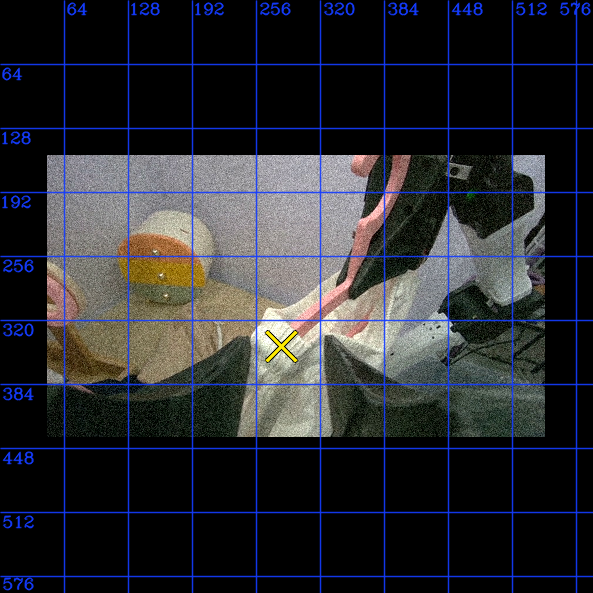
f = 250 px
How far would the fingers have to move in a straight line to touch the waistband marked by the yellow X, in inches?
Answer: About 0.7 inches.
